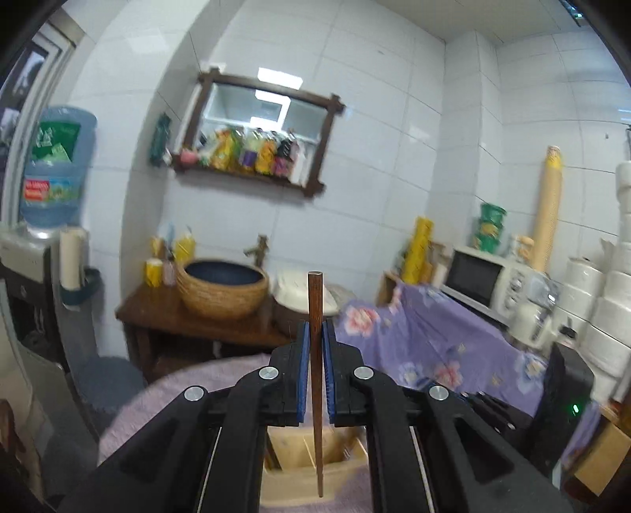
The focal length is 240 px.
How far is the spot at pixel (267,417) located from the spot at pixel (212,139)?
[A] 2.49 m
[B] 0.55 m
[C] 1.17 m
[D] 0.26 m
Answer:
C
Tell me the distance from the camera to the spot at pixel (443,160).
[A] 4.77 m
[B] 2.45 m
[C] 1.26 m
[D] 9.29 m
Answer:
C
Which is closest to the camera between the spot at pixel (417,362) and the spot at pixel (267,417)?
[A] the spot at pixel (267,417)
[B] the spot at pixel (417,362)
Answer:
A
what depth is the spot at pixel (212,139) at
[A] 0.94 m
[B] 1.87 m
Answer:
A
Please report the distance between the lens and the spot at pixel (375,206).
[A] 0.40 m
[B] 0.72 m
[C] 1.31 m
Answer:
C
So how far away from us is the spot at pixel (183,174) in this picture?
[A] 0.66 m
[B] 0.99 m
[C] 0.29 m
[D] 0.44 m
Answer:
B
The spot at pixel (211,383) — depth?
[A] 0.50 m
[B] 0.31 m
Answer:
A
